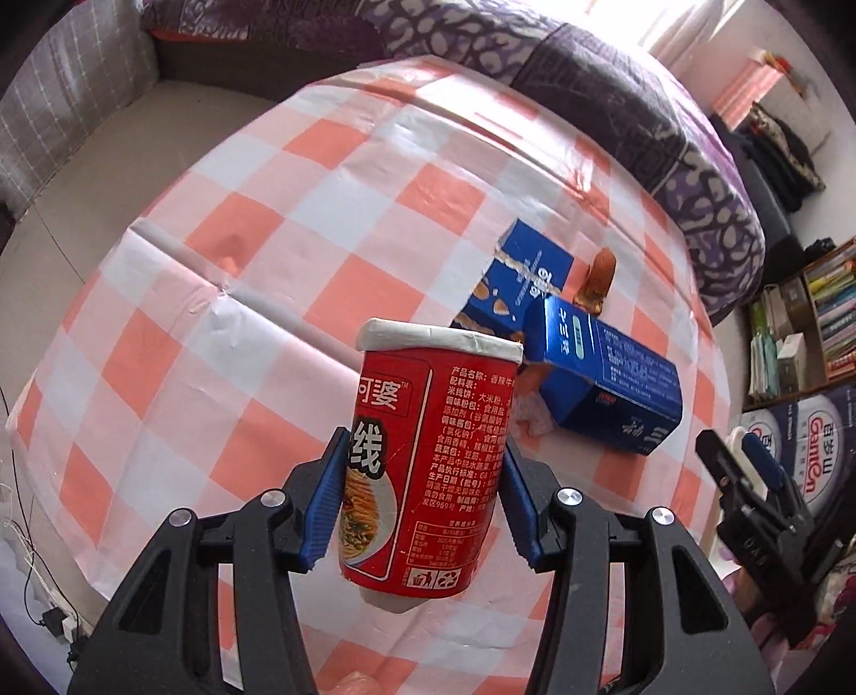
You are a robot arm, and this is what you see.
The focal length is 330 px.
how wide is the tall red paper noodle cup, more than 3.1 centimeters? (Y/N)
Y.
